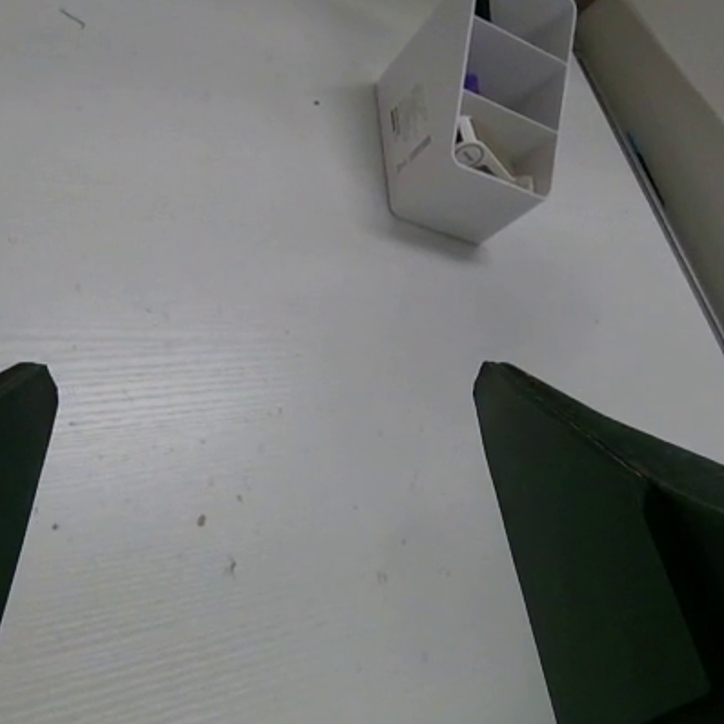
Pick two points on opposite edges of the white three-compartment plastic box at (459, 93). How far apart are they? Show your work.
Real size ≈ 14.1 cm
Edges: (379, 82), (561, 108)
Apparent size = √((561 − 379)² + (108 − 82)²) = 184 px
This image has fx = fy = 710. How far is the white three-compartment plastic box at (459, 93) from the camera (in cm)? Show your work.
Distance from the camera = focal length × real size / apparent size = 710 × 14.1 / 184 = 54.4 cm
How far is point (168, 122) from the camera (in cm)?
45.8
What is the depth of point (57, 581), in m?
0.31
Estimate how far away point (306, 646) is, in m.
0.35
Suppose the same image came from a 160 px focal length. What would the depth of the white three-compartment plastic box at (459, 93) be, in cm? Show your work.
Distance from the camera = focal length × real size / apparent size = 160 × 14.1 / 184 = 12.3 cm
